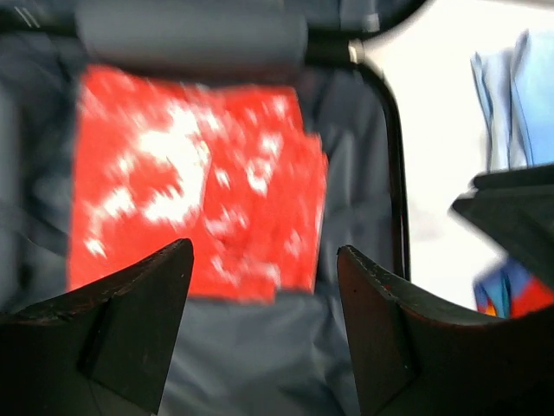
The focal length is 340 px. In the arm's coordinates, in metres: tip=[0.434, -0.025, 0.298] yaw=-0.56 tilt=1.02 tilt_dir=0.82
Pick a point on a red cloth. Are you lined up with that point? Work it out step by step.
Red cloth: pixel (220, 169)
Spot straight below the gripper: (211, 246)
Gap right in the image ≈ 0.006 m
Gap up in the image ≈ 0.079 m
Image right, in the arm's axes = (cos(yaw), sin(yaw)) = (cos(-0.56), sin(-0.56)) = (0.847, -0.531)
Image up, in the arm's axes = (-sin(yaw), cos(yaw)) = (0.531, 0.847)
Move = gap right · image right + gap up · image up = 0.006 · (0.847, -0.531) + 0.079 · (0.531, 0.847) = (0.047, 0.064) m
Target = tip + move = (0.434, -0.025) + (0.047, 0.064) = (0.481, 0.039) m
Length of the move = √(0.047² + 0.064²) = 0.079 m
Lined up (within 0.02 m)? 0.079 ≥ 0.02, so no
